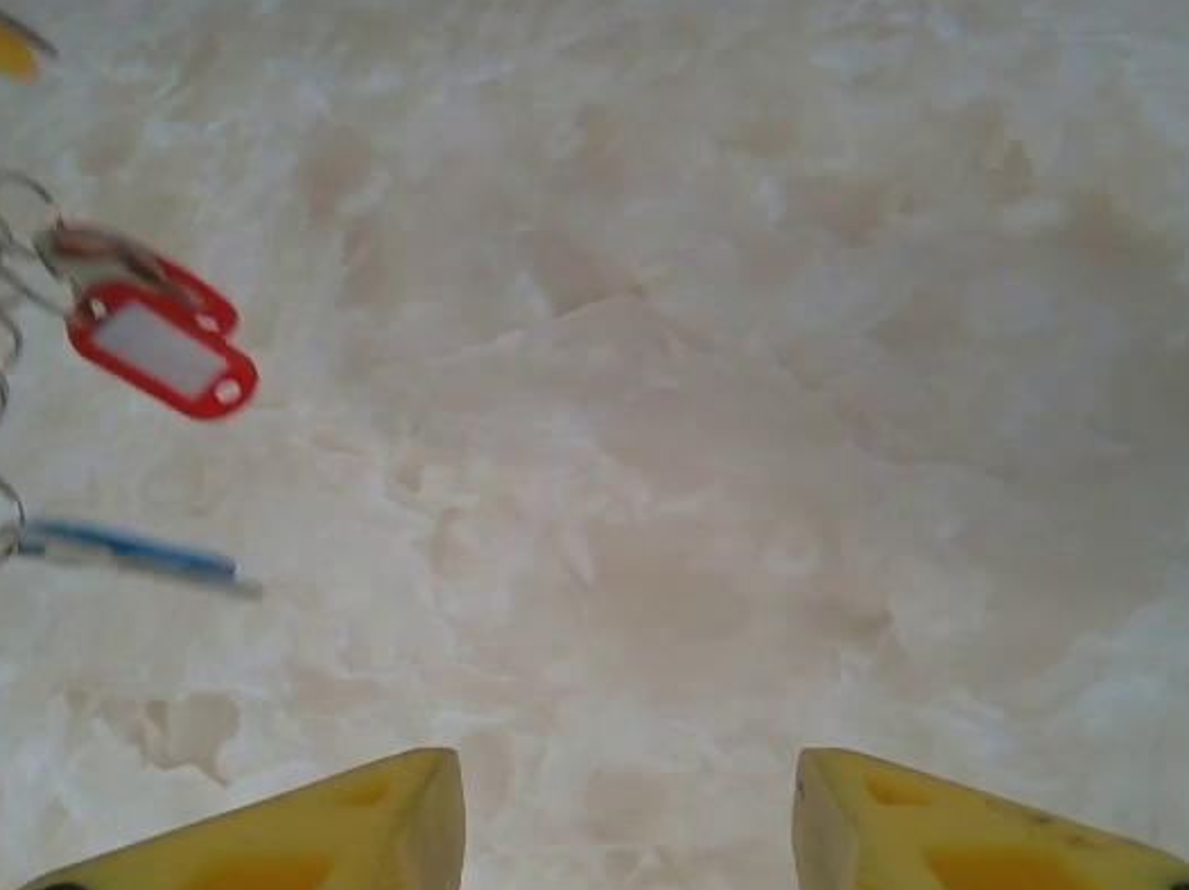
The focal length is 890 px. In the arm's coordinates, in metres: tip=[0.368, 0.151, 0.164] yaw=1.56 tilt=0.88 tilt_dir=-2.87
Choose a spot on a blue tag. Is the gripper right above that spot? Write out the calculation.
Blue tag: pixel (127, 554)
Going straight down, the gripper lands at: (813, 804)
Gap right in the picture ≈ -0.240 m
Gap up in the picture ≈ 0.086 m
Picture right, in the arm's axes = (cos(yaw), sin(yaw)) = (cos(1.56), sin(1.56)) = (0.011, 1.000)
Picture up, in the arm's axes = (-sin(yaw), cos(yaw)) = (-1.000, 0.011)
Move = gap right * picture right + gap up * picture up = -0.240 * (0.011, 1.000) + 0.086 * (-1.000, 0.011) = (-0.089, -0.239) m
New position = tip + move = (0.368, 0.151) + (-0.089, -0.239) = (0.279, -0.088) m
Distance to move = sqrt((-0.089)^2 + (-0.239)^2) = 0.255 m
Lined up (within 0.02 m)? 0.255 >= 0.02, so no
